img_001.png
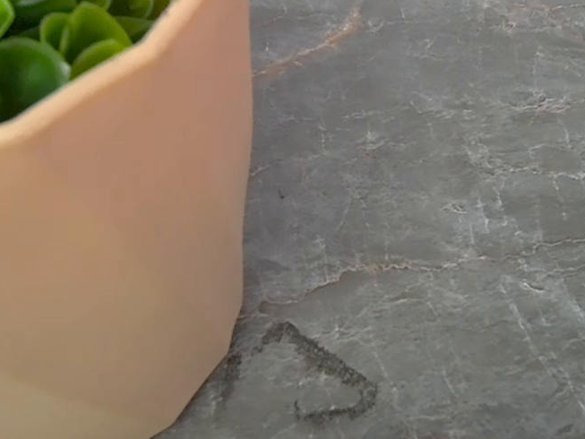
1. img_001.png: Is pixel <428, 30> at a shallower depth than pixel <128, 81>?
no
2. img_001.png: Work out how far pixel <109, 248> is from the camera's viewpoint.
about 106 millimeters
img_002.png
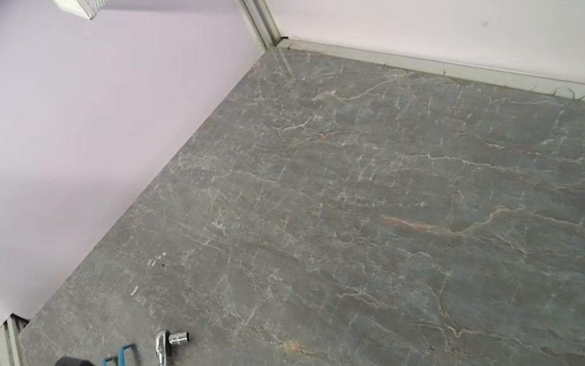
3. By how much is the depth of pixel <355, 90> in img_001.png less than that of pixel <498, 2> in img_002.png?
203 millimeters
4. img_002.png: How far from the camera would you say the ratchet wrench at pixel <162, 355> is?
about 430 millimeters
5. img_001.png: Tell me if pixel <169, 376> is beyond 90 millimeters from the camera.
yes
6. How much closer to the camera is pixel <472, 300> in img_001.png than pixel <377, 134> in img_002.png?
327 millimeters
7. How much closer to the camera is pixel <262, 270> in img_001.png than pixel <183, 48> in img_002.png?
467 millimeters
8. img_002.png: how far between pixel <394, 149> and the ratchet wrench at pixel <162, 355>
about 367 millimeters
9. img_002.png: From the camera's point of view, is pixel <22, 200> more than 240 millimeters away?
yes
